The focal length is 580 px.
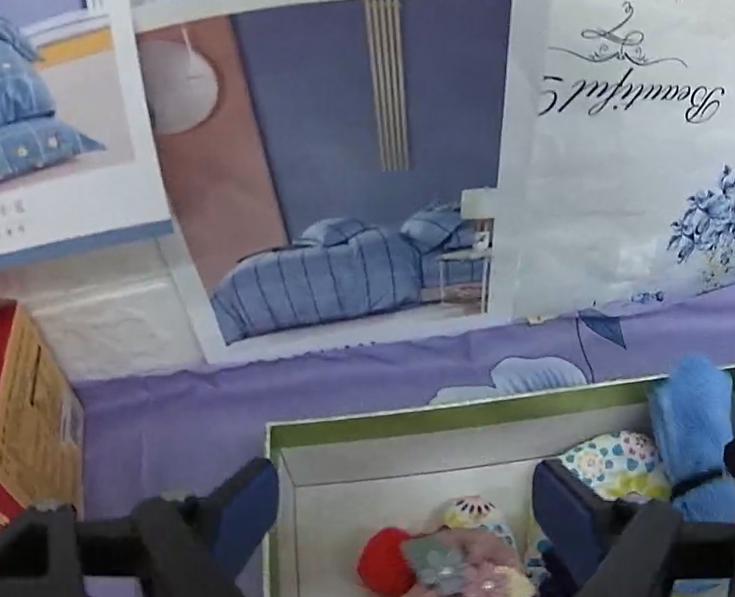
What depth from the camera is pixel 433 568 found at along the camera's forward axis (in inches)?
9.62

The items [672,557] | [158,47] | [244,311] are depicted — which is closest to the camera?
[672,557]

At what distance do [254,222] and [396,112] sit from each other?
100 mm

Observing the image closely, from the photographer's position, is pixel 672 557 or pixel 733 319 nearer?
pixel 672 557

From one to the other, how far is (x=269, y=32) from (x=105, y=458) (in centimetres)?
27.5

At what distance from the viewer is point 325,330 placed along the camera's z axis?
0.377 meters

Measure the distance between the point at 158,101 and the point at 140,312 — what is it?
145 mm

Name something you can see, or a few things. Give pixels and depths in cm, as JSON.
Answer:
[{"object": "flower-print cushion", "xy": [612, 462], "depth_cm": 29.5}, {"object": "red pompom", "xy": [387, 559], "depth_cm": 27.2}, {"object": "purple flowered cloth", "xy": [163, 403], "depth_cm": 36.5}, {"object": "green box", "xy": [476, 415], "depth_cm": 29.4}]

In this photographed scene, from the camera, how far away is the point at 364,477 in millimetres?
326

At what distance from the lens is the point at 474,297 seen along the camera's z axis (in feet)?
1.209

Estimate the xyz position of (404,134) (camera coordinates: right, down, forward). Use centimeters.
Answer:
(1.7, -7.9, 27.3)

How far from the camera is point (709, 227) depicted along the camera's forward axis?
14.43 inches

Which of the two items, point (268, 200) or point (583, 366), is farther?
point (583, 366)

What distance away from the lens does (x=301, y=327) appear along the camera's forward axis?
37.2cm

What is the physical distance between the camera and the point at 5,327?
0.292 m

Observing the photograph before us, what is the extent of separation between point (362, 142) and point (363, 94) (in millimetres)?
28

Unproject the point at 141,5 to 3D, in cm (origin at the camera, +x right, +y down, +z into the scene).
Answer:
(-9.9, -12.6, 21.4)

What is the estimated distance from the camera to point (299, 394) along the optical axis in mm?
367
